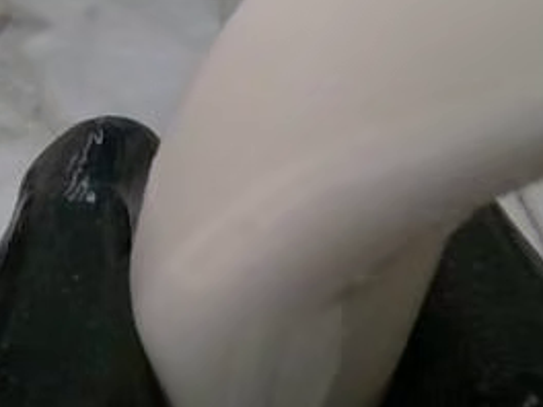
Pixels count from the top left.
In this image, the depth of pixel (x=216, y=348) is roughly 2.6 inches.
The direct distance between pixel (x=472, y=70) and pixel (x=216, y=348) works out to 1.3 inches.
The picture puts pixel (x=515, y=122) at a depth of 3.0 inches.
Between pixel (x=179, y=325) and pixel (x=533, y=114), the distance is 1.4 inches.
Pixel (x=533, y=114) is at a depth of 3.0 inches.
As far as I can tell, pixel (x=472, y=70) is 3.0 inches from the camera.
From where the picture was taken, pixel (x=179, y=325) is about 2.6 inches away.
